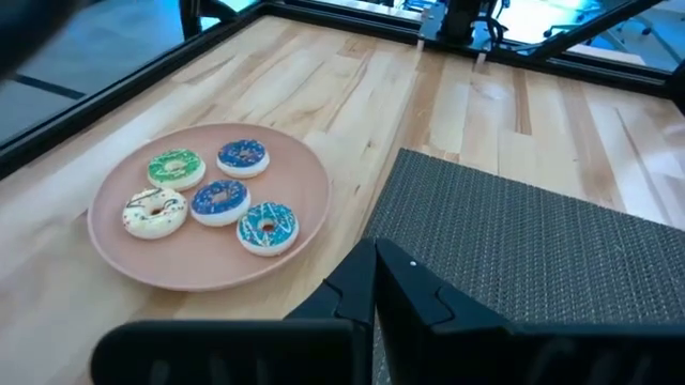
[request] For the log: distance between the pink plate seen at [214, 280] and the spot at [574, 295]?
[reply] 282 mm.
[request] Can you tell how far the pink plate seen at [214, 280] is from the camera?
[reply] 250 mm.
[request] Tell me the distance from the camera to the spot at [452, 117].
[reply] 457 mm.
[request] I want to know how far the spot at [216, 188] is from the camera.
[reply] 297 mm.
